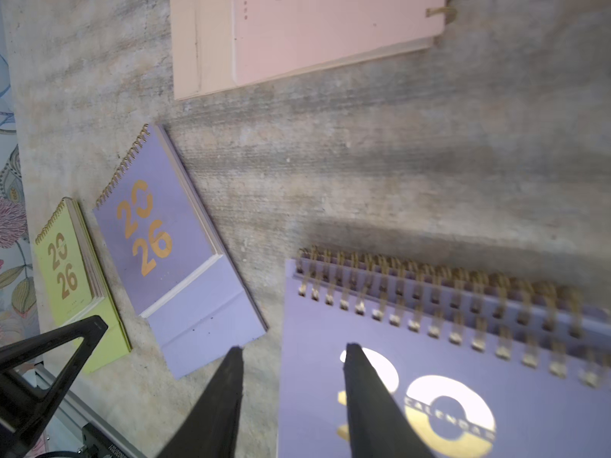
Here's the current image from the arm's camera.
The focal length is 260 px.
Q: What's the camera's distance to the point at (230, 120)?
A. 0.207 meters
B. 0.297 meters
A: A. 0.207 meters
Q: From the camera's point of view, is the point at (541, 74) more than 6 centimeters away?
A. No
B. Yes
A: B. Yes
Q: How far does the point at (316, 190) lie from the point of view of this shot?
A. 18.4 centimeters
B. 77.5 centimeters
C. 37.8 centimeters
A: A. 18.4 centimeters
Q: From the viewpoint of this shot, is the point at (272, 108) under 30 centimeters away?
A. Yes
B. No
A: A. Yes
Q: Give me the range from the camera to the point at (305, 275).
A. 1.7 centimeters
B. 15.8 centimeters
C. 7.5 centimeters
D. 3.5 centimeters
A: B. 15.8 centimeters
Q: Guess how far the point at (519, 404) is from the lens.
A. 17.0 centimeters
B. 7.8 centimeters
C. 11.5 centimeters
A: C. 11.5 centimeters
